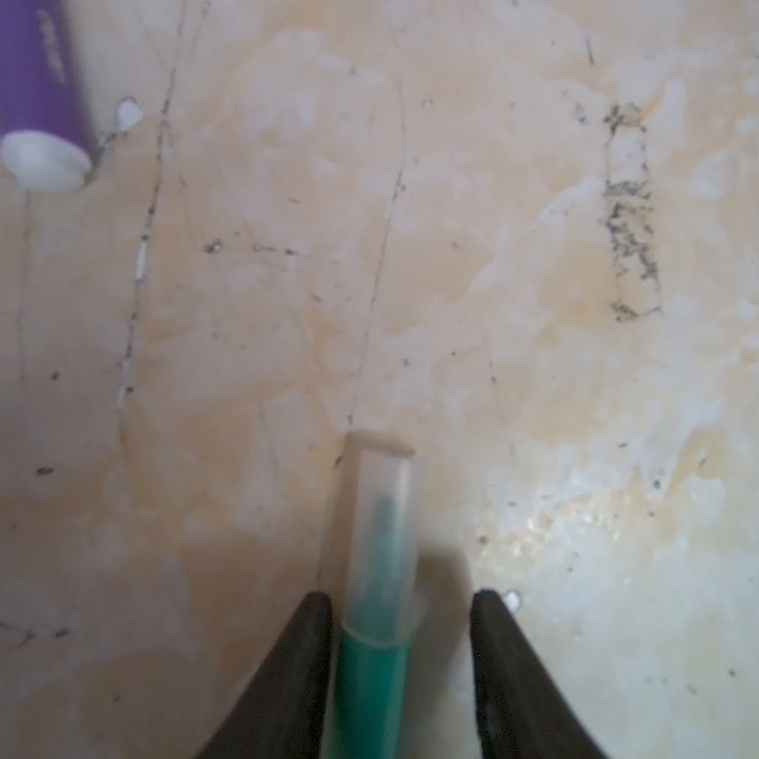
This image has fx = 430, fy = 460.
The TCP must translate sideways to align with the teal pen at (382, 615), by 0.4 centimetres to the left.
